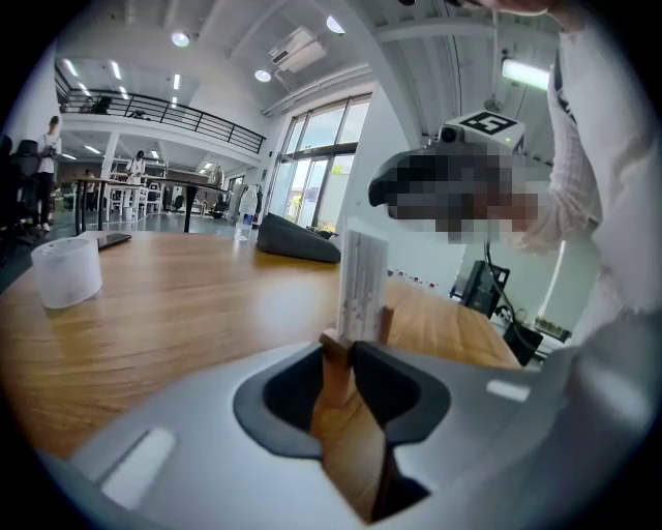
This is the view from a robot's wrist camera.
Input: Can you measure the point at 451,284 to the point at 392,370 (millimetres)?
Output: around 2615 millimetres
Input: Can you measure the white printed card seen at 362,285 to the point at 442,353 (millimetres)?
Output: around 209 millimetres
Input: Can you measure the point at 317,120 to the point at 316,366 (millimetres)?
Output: around 5675 millimetres
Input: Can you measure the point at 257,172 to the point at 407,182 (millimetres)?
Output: around 6228 millimetres
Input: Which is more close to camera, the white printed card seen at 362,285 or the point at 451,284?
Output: the white printed card seen at 362,285
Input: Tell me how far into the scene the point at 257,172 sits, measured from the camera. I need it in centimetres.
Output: around 469.1 centimetres
